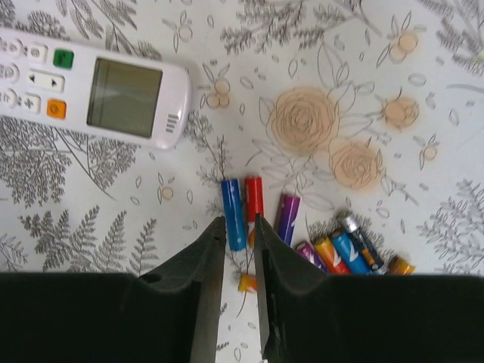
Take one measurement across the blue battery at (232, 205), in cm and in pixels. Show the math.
True size ≈ 4.2 cm
Endpoints: (228, 180), (239, 249)
Apparent size = √((239 − 228)² + (249 − 180)²) = 70 px
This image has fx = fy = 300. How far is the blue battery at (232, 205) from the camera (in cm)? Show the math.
Depth = focal length × true size ÷ apparent size = 300 × 4.2 ÷ 70 = 18.0 cm
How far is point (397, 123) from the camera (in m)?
0.171
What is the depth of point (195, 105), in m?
0.175
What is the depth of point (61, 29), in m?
0.172
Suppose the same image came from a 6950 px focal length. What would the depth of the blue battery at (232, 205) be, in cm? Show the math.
Depth = focal length × true size ÷ apparent size = 6950 × 4.2 ÷ 70 = 417.0 cm
